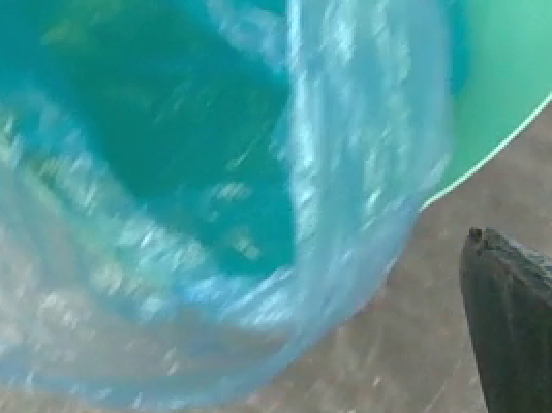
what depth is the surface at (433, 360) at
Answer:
Approximately 20.8 inches.
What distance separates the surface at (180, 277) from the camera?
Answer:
9.4 inches from the camera.
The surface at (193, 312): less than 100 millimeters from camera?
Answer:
No.
